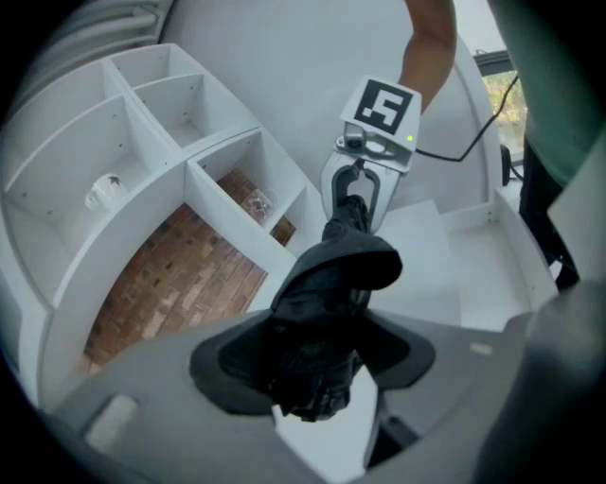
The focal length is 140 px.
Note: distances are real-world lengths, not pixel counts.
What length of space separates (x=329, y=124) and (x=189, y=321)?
0.967m

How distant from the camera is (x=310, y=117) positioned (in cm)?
51.3

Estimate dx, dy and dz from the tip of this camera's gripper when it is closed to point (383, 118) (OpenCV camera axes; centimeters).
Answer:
(7.8, -19.4, 1.0)

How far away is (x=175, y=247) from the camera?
0.422 m

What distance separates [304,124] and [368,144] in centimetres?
58.5

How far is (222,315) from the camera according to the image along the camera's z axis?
1.600 feet

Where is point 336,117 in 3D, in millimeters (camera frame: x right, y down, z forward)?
(124, -527, 484)

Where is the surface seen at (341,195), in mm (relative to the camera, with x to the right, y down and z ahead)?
(53, -73, 211)

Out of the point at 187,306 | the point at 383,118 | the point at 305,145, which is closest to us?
the point at 383,118

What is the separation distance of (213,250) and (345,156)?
0.575 m

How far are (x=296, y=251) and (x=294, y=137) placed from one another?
1.841ft

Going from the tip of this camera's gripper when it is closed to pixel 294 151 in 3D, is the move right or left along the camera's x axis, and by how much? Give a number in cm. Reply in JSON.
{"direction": "left", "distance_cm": 7.5}

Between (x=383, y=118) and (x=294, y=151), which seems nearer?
(x=383, y=118)

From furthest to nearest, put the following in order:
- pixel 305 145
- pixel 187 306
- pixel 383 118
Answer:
1. pixel 305 145
2. pixel 187 306
3. pixel 383 118

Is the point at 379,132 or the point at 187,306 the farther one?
the point at 187,306

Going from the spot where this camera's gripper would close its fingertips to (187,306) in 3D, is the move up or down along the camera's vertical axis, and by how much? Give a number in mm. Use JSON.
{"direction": "down", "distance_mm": 182}

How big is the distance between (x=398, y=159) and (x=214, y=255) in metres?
0.636

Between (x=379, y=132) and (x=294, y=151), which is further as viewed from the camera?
(x=294, y=151)

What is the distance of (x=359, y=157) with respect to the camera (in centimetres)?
16.4

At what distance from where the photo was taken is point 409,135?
117 millimetres

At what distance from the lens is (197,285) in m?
0.451

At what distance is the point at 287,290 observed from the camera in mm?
86

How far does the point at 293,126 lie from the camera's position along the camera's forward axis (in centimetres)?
56.2

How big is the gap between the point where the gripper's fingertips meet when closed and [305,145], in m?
0.732

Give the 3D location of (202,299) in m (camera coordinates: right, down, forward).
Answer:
(-0.397, 0.217, 0.450)

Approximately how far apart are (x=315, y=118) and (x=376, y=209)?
606 mm

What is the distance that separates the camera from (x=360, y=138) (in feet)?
0.454
